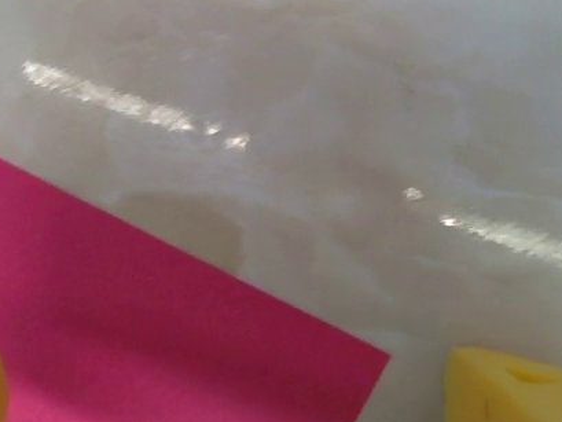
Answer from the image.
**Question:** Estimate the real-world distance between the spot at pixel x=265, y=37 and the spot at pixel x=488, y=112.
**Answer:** Close to 3.9 cm.

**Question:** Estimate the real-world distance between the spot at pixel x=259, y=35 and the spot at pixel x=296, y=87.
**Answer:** Close to 1.1 cm.

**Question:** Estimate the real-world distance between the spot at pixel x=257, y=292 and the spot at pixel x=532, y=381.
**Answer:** Close to 4.4 cm.

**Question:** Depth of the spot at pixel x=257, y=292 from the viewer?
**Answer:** I'd estimate 10.0 cm.

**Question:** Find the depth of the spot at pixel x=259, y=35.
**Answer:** It's about 9.2 cm away.

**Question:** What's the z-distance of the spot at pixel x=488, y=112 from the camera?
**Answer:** It's roughly 9.3 cm from the lens.

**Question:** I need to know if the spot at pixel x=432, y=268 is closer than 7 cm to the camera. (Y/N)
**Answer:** N.

